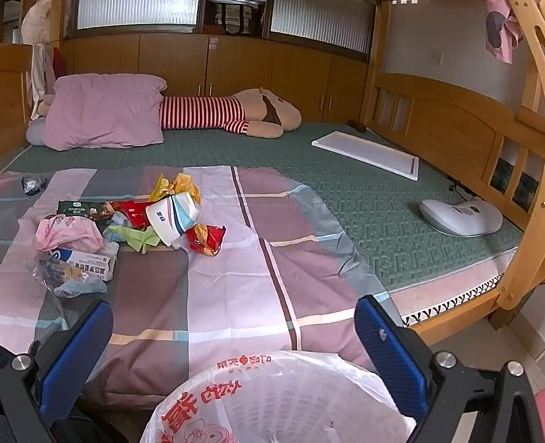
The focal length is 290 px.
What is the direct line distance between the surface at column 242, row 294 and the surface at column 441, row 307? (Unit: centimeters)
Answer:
I'd say 41.2 cm.
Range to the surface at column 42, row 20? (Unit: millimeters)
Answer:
I'd say 882 mm.
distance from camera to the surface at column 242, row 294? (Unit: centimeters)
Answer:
The surface at column 242, row 294 sits about 45.3 cm away.
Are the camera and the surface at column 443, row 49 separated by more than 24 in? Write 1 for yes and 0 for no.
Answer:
1
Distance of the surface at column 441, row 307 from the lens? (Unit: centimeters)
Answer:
That's 51.2 cm.
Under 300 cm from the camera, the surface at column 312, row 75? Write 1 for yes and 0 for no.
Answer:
1
